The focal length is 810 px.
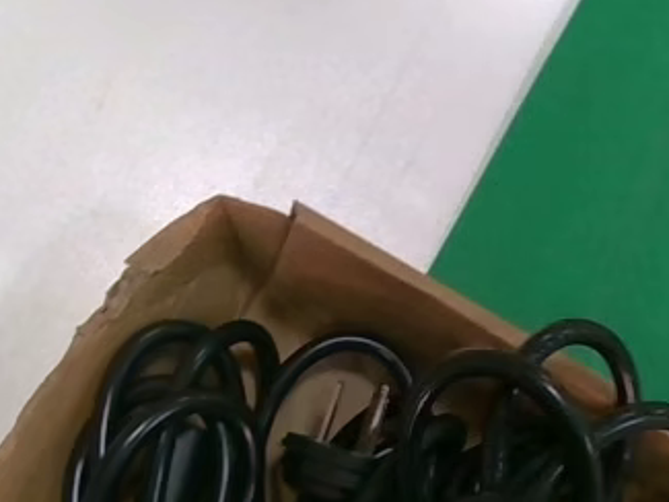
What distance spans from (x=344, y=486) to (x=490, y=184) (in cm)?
13.2

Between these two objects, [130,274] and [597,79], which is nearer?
[130,274]

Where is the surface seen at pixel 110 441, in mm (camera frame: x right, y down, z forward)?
(-57, 49, 215)

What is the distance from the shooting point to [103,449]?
0.214m

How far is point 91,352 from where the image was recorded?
0.718 feet

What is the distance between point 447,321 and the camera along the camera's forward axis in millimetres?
219

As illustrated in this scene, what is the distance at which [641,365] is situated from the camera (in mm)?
278

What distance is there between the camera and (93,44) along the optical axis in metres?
0.293

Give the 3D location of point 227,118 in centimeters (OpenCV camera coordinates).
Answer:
(-3.7, -4.6, 29.2)

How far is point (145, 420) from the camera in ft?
0.695

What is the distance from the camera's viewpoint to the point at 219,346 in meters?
0.235

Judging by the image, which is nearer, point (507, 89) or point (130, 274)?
point (130, 274)

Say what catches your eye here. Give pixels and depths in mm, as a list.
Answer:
- cardboard wall [252,256]: 249 mm

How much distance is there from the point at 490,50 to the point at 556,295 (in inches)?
4.10

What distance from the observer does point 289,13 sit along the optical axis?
0.310 m

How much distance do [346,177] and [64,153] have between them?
93mm

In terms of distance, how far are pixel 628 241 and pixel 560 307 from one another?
0.040 meters
